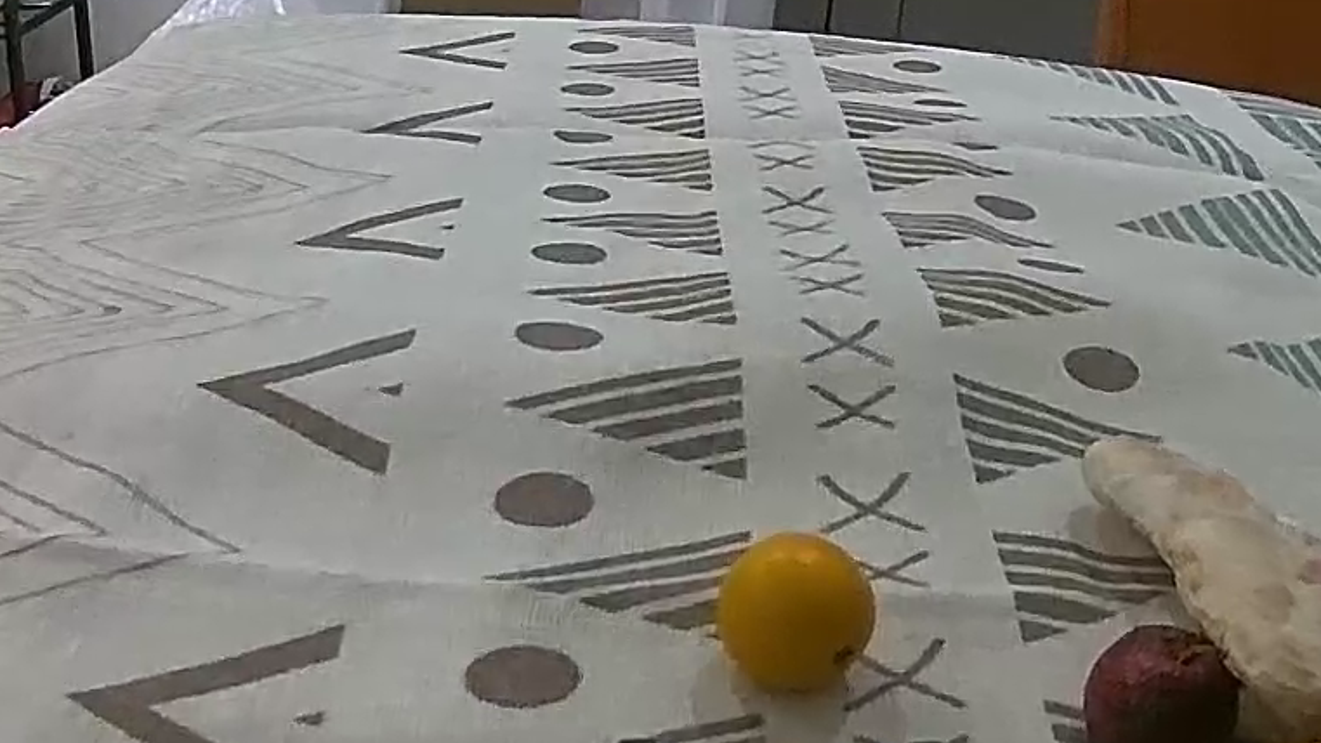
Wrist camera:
Question: With x increasing rightward in the image, would sorting the list [the dark red fruit at (x=1162, y=698), the small orange fruit at (x=795, y=611)] by descending x leave it unchanged?
[A] yes
[B] no
Answer: A

Question: Viewing this image upside down (turned, not mirrored), which side of the small orange fruit at (x=795, y=611) is the dark red fruit at (x=1162, y=698) on, right or left?
[A] left
[B] right
Answer: A

